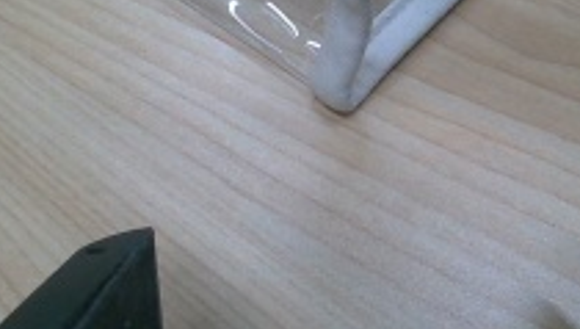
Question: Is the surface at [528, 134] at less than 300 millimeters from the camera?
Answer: Yes.

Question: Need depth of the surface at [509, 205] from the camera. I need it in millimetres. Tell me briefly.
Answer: 118 millimeters, roughly.

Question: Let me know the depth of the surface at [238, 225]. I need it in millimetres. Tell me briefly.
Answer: 119 millimeters, roughly.

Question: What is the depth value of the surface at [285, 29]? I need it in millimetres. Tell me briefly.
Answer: The camera is 148 millimeters from the surface at [285, 29].

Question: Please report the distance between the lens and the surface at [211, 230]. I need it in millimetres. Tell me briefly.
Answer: Roughly 119 millimeters from the viewpoint.

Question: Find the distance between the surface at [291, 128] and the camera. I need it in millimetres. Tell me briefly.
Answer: Roughly 131 millimeters.

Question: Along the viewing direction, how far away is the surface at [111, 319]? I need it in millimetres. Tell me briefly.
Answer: The surface at [111, 319] sits about 72 millimeters away.

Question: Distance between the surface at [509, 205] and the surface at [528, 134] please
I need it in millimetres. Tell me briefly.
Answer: Around 19 millimeters.

